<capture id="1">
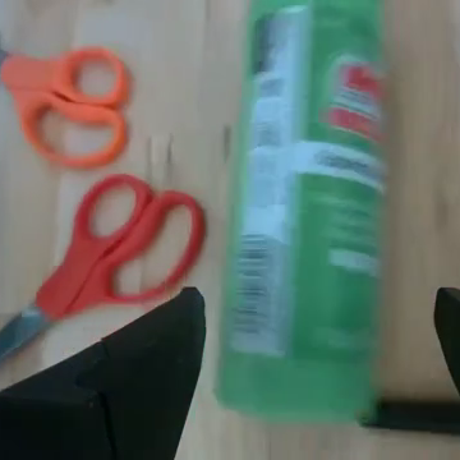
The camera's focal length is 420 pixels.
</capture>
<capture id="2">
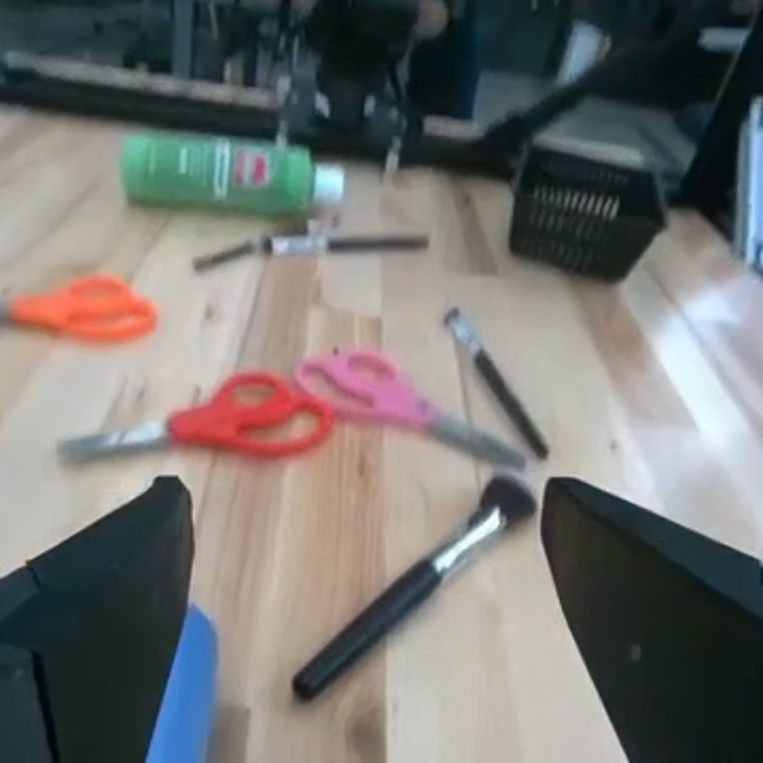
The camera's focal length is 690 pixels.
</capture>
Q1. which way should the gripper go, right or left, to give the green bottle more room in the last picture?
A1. right

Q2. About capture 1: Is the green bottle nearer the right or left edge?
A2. right

